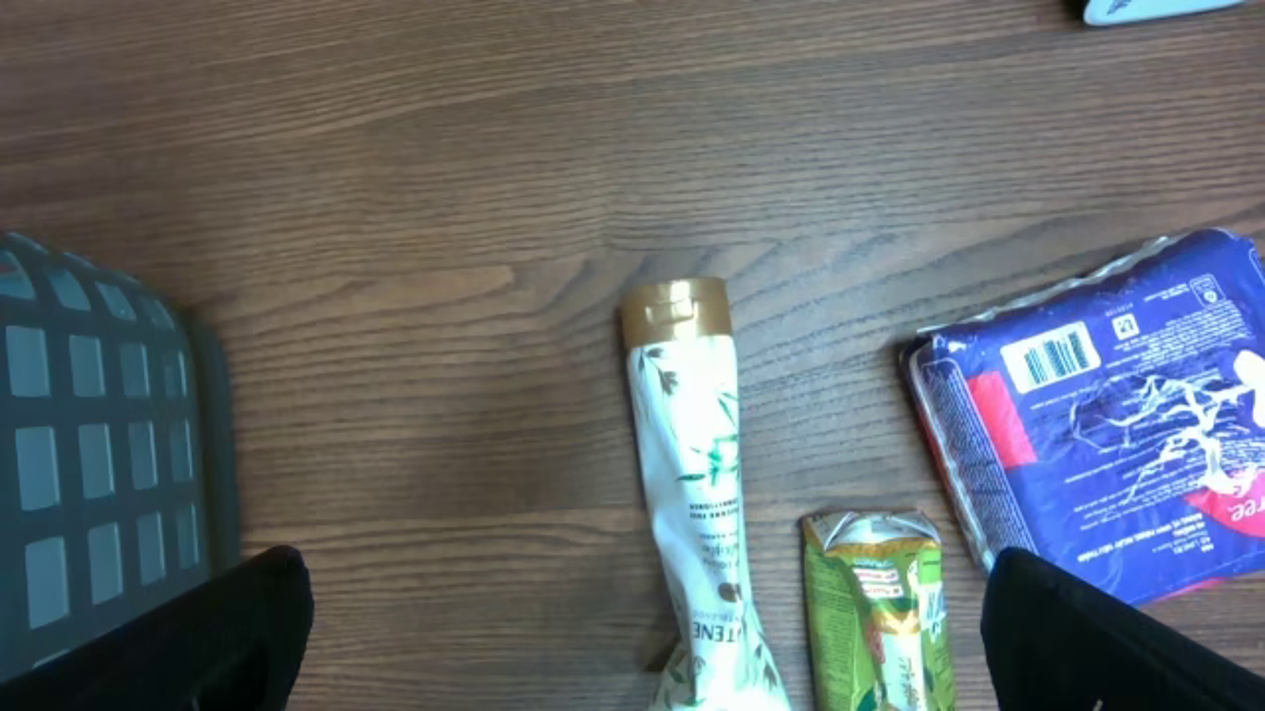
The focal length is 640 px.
Tell me how long the gold cap @ (678, 309) is, end to end. Answer in centimeters. Answer in JSON.
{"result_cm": 4.6}
Between the gold cap @ (678, 309) and the glossy purple foil snack packet @ (1088, 388), what's the distance? Answer in centimeters. Answer in JSON.
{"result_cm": 16.0}
To grasp the gold cap @ (678, 309), what opening width is needed? Answer in centimeters. Answer in JSON.
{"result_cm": 2.4}
